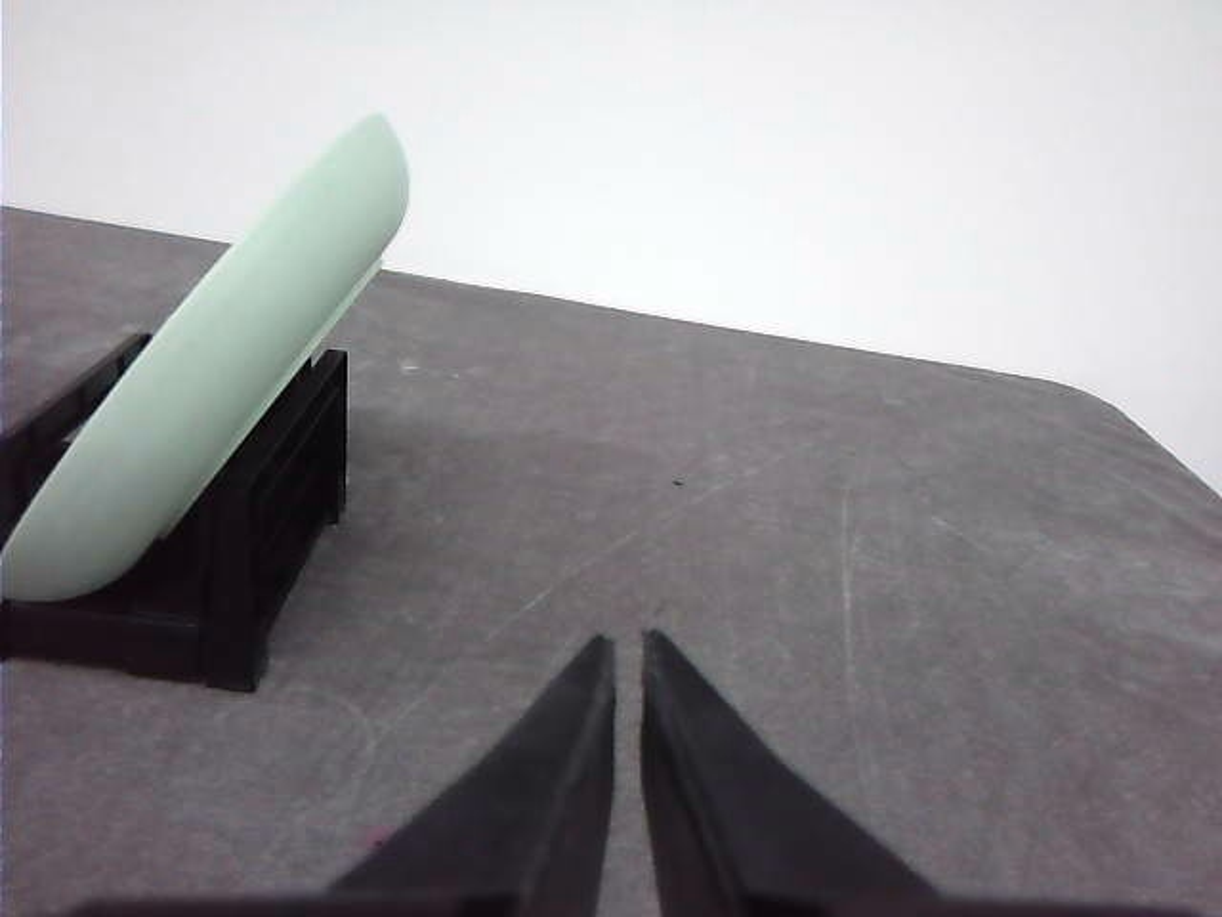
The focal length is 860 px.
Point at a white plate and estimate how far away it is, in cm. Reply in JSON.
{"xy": [260, 310], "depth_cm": 22.1}
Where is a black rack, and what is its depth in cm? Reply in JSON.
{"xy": [188, 616], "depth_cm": 28.3}
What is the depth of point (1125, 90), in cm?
65.0
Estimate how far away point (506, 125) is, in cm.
66.5
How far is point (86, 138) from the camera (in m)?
0.669
